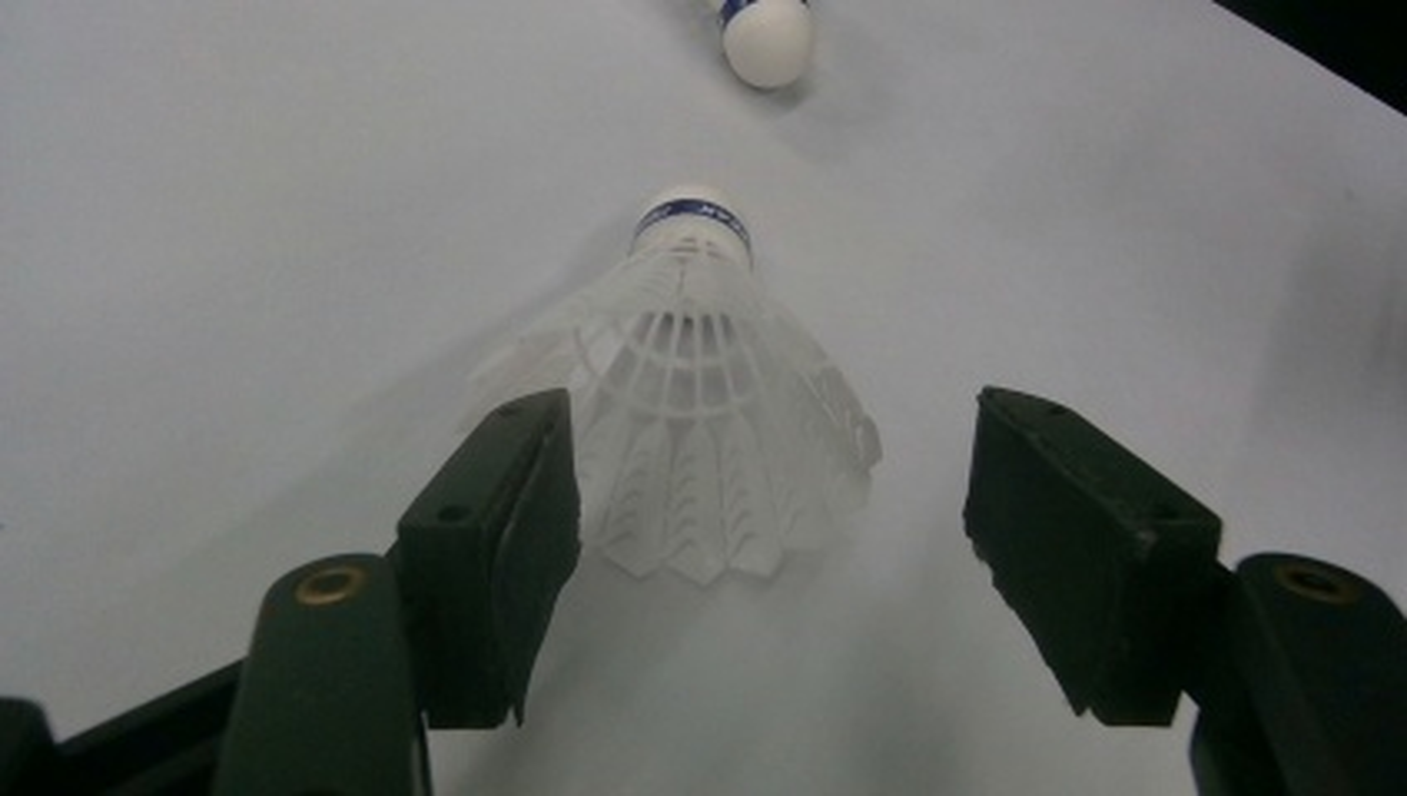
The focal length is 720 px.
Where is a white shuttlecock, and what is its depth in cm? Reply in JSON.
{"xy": [764, 61], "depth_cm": 19.8}
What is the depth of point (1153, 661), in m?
0.070
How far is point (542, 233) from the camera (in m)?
0.167
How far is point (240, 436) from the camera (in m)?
0.128
